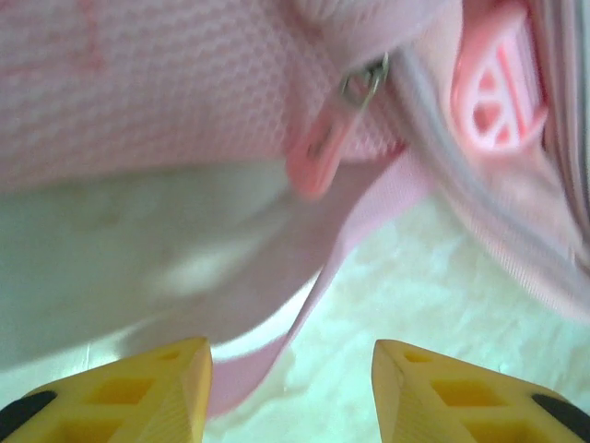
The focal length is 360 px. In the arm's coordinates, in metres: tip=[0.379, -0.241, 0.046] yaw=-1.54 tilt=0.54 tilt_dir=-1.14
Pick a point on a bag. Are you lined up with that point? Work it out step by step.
Bag: pixel (122, 87)
Going straight down, the gripper lands at: (246, 307)
Gap right in the image ≈ -0.032 m
Gap up in the image ≈ 0.067 m
Image right, in the arm's axes = (cos(yaw), sin(yaw)) = (cos(-1.54), sin(-1.54)) = (0.031, -1.000)
Image up, in the arm's axes = (-sin(yaw), cos(yaw)) = (1.000, 0.031)
Move = gap right × image right + gap up × image up = -0.032 × (0.031, -1.000) + 0.067 × (1.000, 0.031) = (0.066, 0.034) m
New position = tip + move = (0.379, -0.241) + (0.066, 0.034) = (0.445, -0.207) m
Distance to move = √(0.066² + 0.034²) = 0.074 m
Lined up (within 0.02 m)? 0.074 ≥ 0.02, so no
